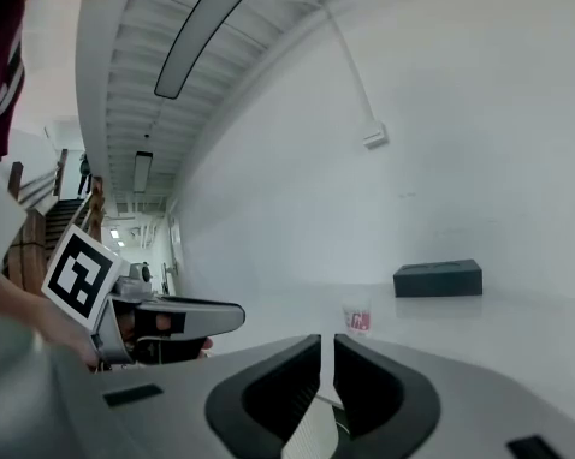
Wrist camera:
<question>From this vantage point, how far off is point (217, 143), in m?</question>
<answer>1.75 m.</answer>
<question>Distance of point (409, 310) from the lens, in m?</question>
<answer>0.35 m.</answer>
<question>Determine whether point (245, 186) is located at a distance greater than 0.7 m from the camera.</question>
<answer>Yep.</answer>
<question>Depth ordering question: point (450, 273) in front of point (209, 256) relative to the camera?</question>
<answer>Yep.</answer>
